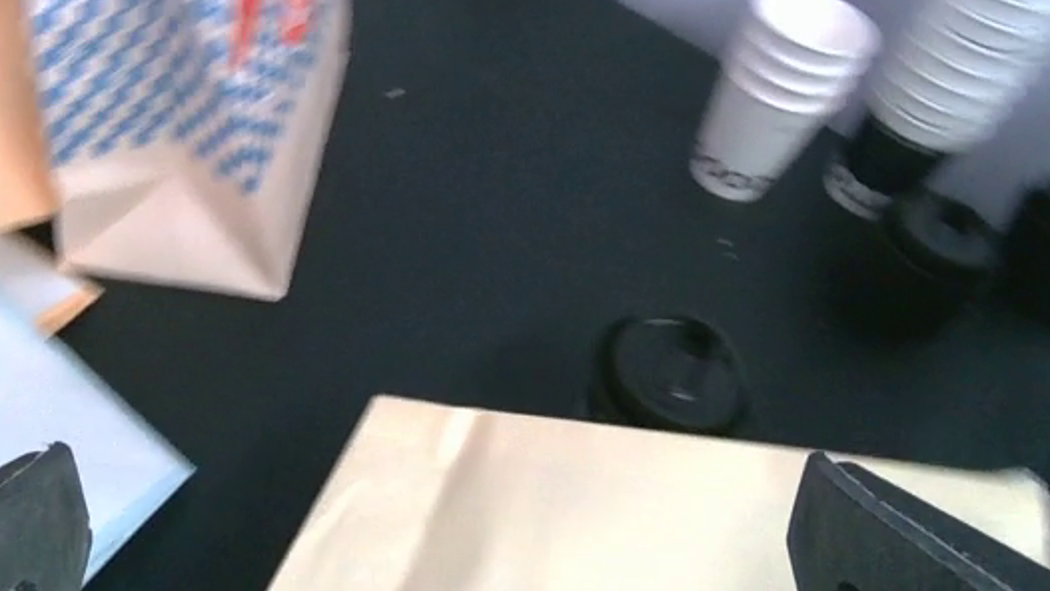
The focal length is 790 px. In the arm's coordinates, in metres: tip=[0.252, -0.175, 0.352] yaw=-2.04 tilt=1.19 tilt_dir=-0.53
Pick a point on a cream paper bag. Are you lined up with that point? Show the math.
Cream paper bag: at (484, 558)
Where the gripper would land if it went straight down: below the image
Gap right in the image ≈ 0.049 m
Gap up in the image ≈ 0.069 m
Image right, in the arm's axes = (cos(yaw), sin(yaw)) = (cos(-2.04), sin(-2.04)) = (-0.452, -0.892)
Image up, in the arm's axes = (-sin(yaw), cos(yaw)) = (0.892, -0.452)
Move = gap right · image right + gap up · image up = 0.049 · (-0.452, -0.892) + 0.069 · (0.892, -0.452) = (0.039, -0.075) m
Goal = tip + move = (0.252, -0.175) + (0.039, -0.075) = (0.291, -0.250) m
Distance to move = √(0.039² + (-0.075)²) = 0.085 m
Lined up (within 0.02 m)? 0.085 ≥ 0.02, so no
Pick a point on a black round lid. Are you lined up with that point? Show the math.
Black round lid: at (669, 372)
Where the gripper would land if it went straight down: below the image
Gap right in the image ≈ 0.156 m
Gap up in the image ≈ 0.182 m
Image right, in the arm's axes = (cos(yaw), sin(yaw)) = (cos(-2.04), sin(-2.04)) = (-0.452, -0.892)
Image up, in the arm's axes = (-sin(yaw), cos(yaw)) = (0.892, -0.452)
Move = gap right · image right + gap up · image up = 0.156 · (-0.452, -0.892) + 0.182 · (0.892, -0.452) = (0.092, -0.221) m
Goal = tip + move = (0.252, -0.175) + (0.092, -0.221) = (0.344, -0.396) m
Distance to move = √(0.092² + (-0.221)²) = 0.239 m
Lined up (within 0.02 m)? 0.239 ≥ 0.02, so no
